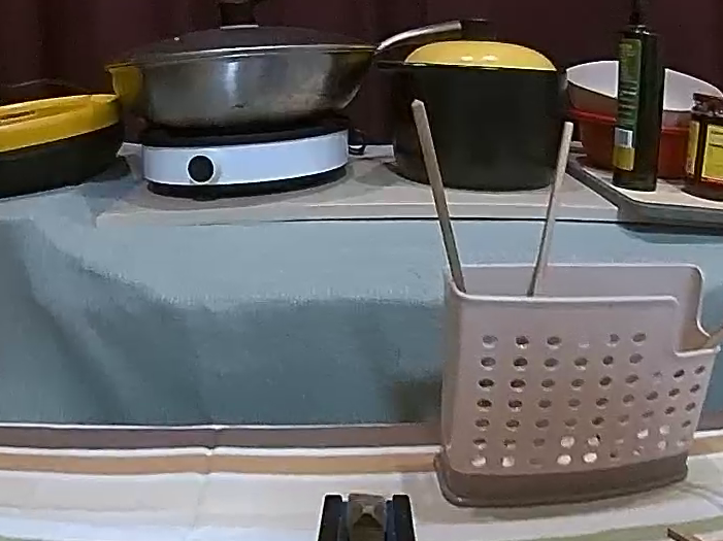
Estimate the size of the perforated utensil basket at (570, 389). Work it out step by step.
Physical span: about 15.9 cm
Opposite edges: (577, 265), (577, 500)
Span in pixels = 500 - 265 = 235 px
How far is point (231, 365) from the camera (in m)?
0.60
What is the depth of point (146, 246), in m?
0.60
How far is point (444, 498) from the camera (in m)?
0.42
